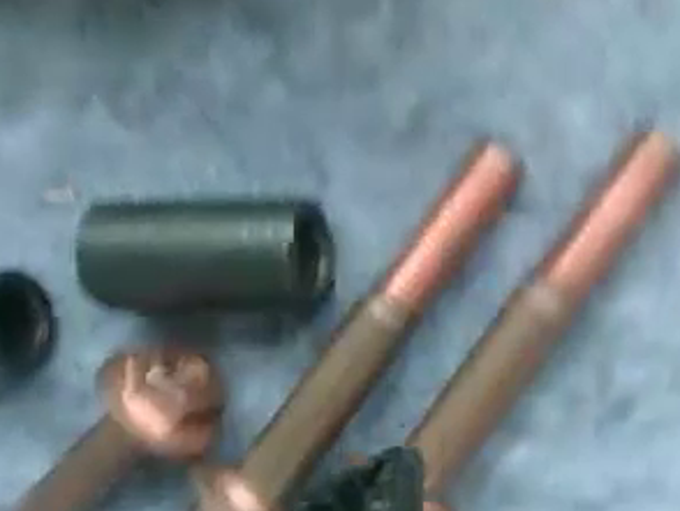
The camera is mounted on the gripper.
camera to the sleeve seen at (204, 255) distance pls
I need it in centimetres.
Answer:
15.3 centimetres
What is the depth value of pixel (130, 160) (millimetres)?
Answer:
175 millimetres
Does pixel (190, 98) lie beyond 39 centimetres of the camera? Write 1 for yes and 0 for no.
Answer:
0
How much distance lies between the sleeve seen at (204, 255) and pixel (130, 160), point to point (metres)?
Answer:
0.030 metres
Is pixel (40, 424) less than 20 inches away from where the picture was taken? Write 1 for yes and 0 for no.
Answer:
1
